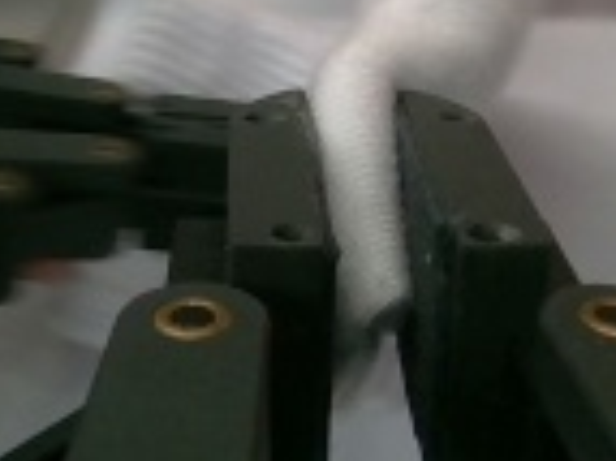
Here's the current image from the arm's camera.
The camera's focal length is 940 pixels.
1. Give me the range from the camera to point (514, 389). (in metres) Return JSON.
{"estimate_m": 0.082}
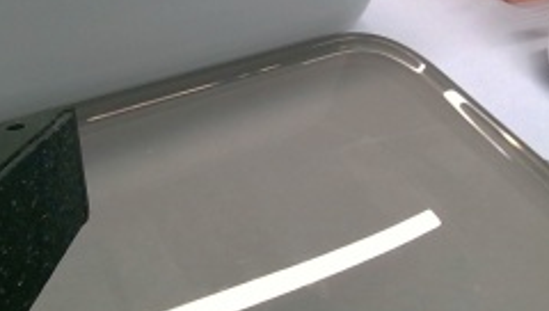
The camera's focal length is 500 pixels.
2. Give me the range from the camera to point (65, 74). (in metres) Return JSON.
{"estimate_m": 0.164}
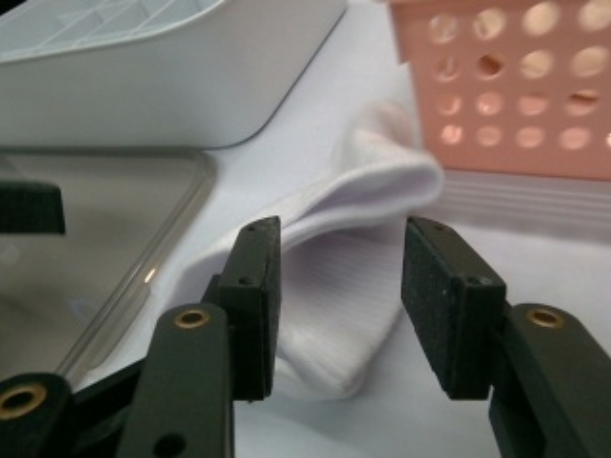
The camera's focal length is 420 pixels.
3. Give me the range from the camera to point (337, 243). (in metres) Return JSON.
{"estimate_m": 0.179}
